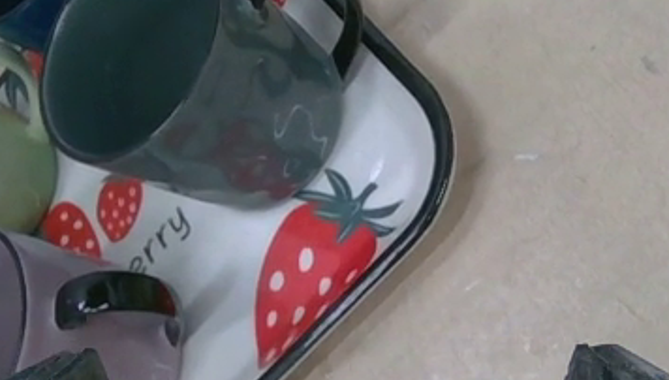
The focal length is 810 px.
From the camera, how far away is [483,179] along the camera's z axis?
304 mm

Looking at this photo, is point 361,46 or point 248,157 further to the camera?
point 361,46

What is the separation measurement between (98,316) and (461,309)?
136 mm

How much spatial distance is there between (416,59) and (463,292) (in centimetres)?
10.1

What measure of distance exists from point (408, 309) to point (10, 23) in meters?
0.205

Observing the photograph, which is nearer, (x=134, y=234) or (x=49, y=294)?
(x=49, y=294)

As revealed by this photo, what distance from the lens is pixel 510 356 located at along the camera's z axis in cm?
28.0

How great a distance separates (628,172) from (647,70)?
3.7cm

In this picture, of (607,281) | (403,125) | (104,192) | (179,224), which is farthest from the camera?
(104,192)

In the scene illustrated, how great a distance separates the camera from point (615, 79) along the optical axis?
0.285 metres

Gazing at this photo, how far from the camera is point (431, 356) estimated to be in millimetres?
297

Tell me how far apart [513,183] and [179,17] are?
0.485 feet

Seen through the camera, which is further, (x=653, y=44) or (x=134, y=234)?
(x=134, y=234)

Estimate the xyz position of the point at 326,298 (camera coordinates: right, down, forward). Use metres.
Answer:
(-0.003, 0.043, 0.323)

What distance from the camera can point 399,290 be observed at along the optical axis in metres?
0.312

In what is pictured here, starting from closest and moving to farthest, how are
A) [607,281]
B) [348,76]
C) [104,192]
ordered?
[607,281]
[348,76]
[104,192]

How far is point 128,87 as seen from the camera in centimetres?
33.6

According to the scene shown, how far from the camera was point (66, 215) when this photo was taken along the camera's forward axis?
43.0cm

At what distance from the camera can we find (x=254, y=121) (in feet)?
0.980

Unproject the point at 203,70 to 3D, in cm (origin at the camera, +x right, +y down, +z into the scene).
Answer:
(-4.2, -3.9, 27.0)

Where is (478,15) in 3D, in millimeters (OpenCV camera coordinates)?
(58, -70, 325)

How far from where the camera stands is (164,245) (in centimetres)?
38.4

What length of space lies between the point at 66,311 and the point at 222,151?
7.9 cm
